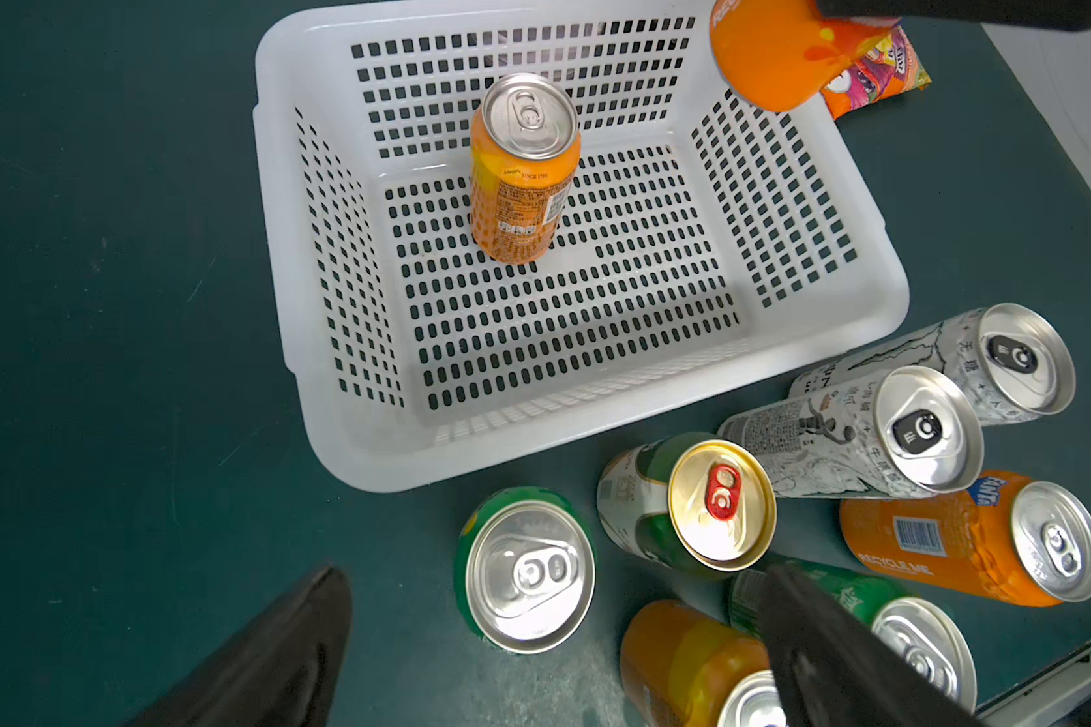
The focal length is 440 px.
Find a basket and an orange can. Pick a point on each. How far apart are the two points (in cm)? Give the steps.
Basket: pixel (411, 23), depth ~ 27.2 cm
Orange can: pixel (519, 190), depth ~ 24.9 cm
Difference in the image plane ~ 12.5 cm
Depth difference = 27.2 - 24.9 = 2.3 cm
Straight-line distance = sqrt(difference in the image plane**2 + depth difference**2) = sqrt(12.5**2 + 2.3**2) = 12.7 cm
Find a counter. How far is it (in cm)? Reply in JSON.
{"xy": [107, 306], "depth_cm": 29.1}
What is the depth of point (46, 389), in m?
0.272
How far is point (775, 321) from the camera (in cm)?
34.1
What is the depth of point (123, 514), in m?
0.260
